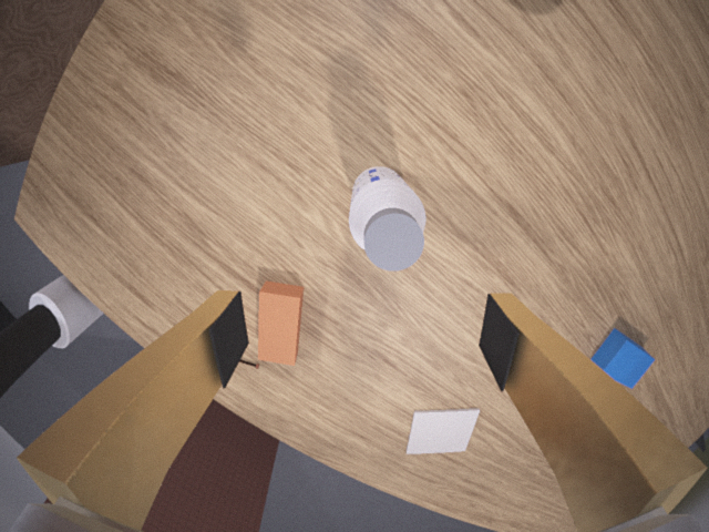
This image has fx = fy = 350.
Looking through the camera, the bottle at (x=388, y=226) is about seventeen centimetres away.
Taking pixel (x=453, y=311) as the reference, the tile at (x=441, y=430) is farther away by six centimetres.
The camera sees the block at (x=279, y=323) at a depth of thirty-three centimetres.
Depth comparison of pixel (x=211, y=29) and pixel (x=630, y=208): the farther is pixel (x=630, y=208).
From the viewpoint of this photo, pixel (x=402, y=2) is twenty-four centimetres away.
Of pixel (x=82, y=340) and pixel (x=164, y=255), the one with the larger depth is pixel (x=82, y=340).
Pixel (x=630, y=208) lies at a distance from the tile at (x=441, y=430) of about thirty-six centimetres.
The z-distance from the camera to pixel (x=122, y=242) is thirty-three centimetres.
